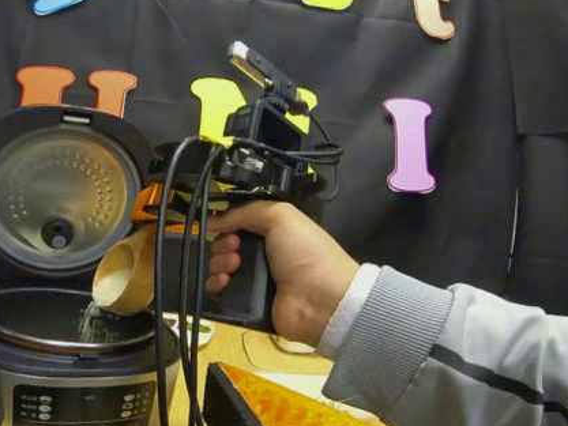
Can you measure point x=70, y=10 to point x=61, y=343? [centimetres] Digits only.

102.7

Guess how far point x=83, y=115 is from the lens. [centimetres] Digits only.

41.9

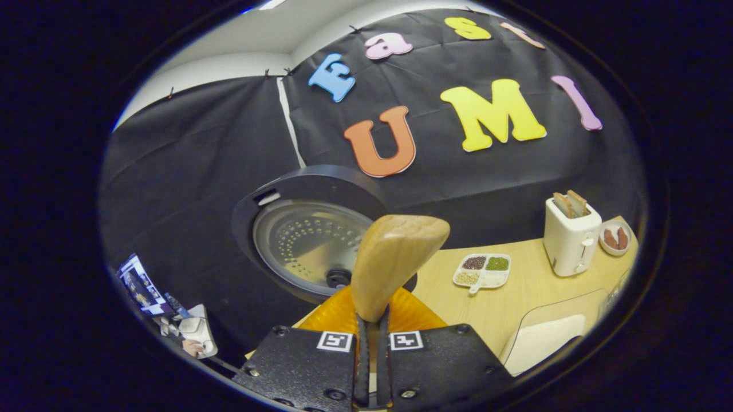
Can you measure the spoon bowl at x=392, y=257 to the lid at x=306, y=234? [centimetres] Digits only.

15.4

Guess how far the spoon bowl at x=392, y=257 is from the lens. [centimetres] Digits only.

7.8

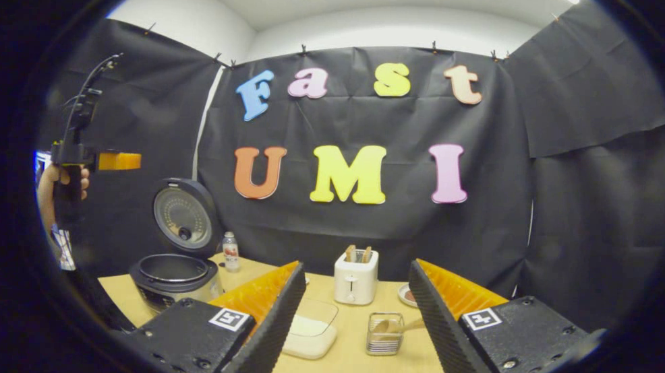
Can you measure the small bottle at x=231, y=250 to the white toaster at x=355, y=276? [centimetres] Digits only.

52.8

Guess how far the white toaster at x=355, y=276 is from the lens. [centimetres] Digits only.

61.3

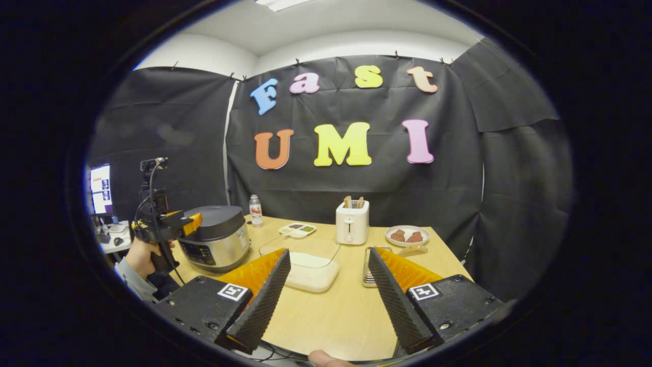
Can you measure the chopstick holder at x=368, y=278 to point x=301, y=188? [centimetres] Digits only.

78.7

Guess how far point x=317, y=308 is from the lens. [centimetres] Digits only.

27.7

